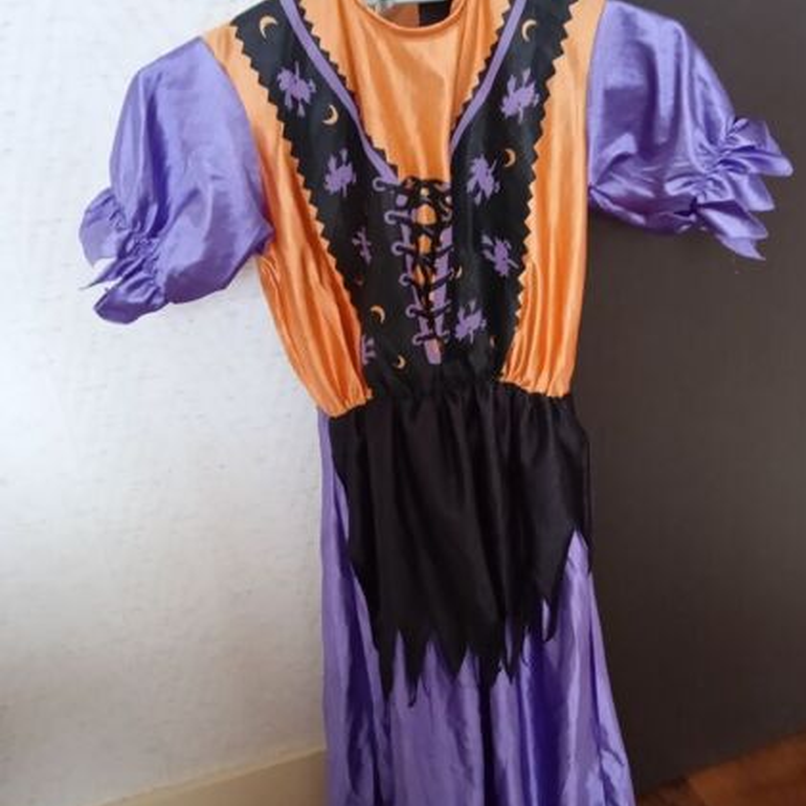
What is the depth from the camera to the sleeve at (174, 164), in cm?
65.8
